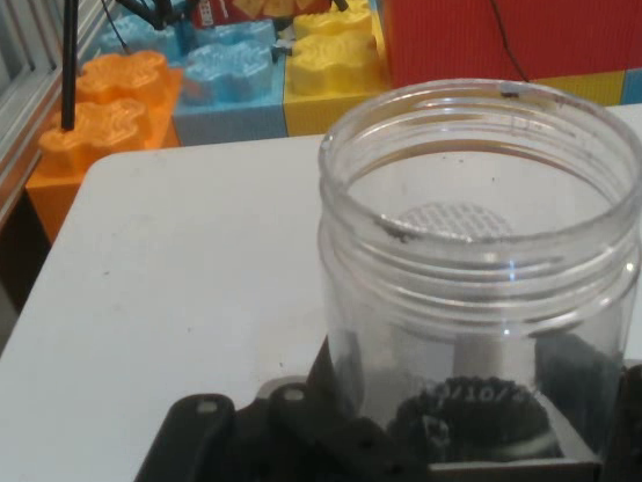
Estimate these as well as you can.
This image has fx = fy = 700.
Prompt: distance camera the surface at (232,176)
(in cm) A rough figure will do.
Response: I'd estimate 62 cm.

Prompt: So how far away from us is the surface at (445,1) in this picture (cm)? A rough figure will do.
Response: Roughly 83 cm.

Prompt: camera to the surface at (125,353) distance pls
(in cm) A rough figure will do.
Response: I'd say 47 cm.

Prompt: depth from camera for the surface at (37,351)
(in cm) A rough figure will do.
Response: Roughly 48 cm.

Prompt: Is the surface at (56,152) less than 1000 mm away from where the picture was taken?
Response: Yes

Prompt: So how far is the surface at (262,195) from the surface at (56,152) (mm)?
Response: approx 334 mm

